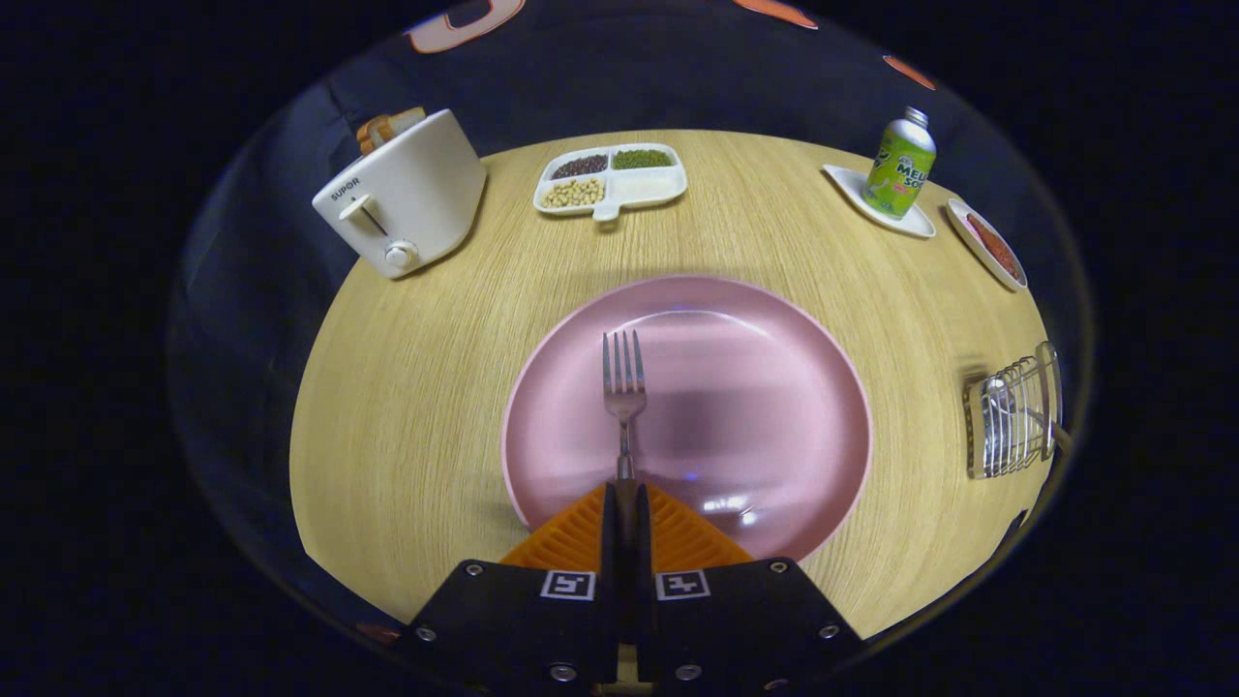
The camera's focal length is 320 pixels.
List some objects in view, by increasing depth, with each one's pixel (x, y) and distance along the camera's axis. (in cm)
- pink plate: [755, 418]; 17.2 cm
- white divided tray: [635, 188]; 27.4 cm

